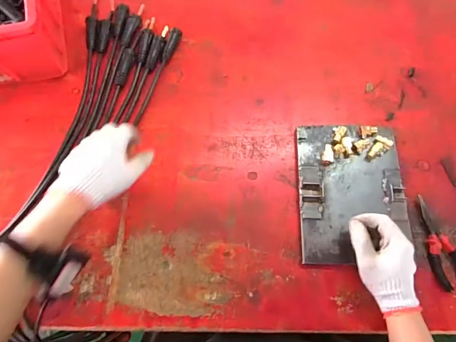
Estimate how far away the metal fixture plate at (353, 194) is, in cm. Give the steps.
Opposite edges: (351, 125), (351, 265)
Actual size ≈ 25.2 cm
Size in the image = 265 - 125 = 140 px
Focal length ≈ 320 px
Distance from the camera = focal length × actual size / size in the image = 320 × 25.2 / 140 = 57.6 cm
